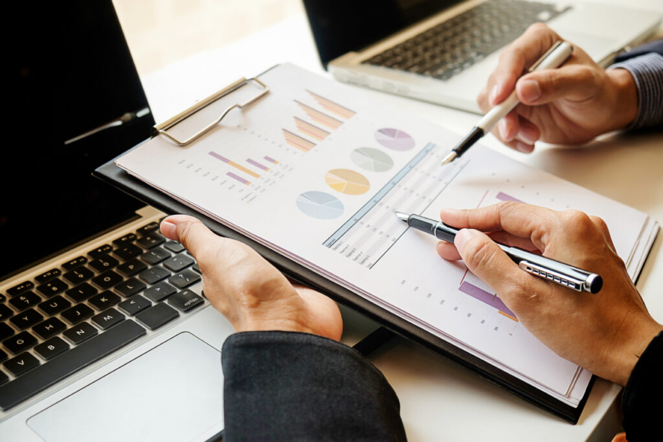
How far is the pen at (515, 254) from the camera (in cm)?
49.4
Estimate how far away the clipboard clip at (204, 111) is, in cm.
60.3
